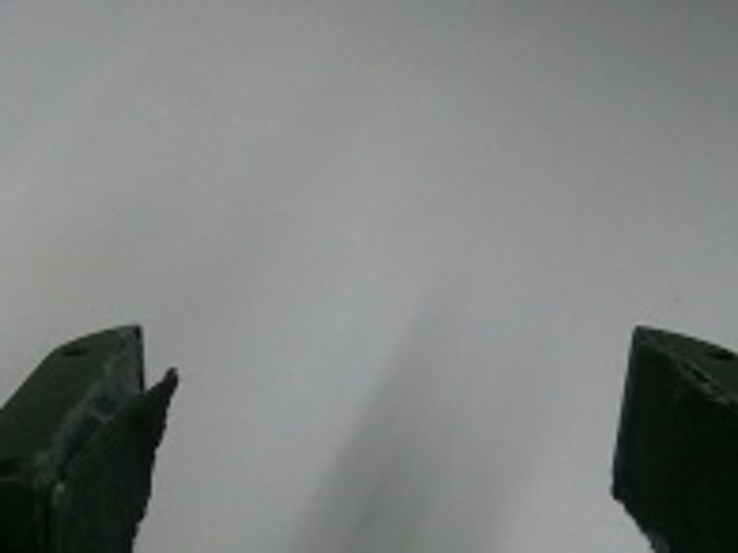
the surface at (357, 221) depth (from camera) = 0.202 m
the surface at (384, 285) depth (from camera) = 0.194 m
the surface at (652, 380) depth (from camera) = 0.099 m
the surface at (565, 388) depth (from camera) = 0.187 m
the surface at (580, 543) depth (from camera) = 0.170 m
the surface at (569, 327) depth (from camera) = 0.195 m
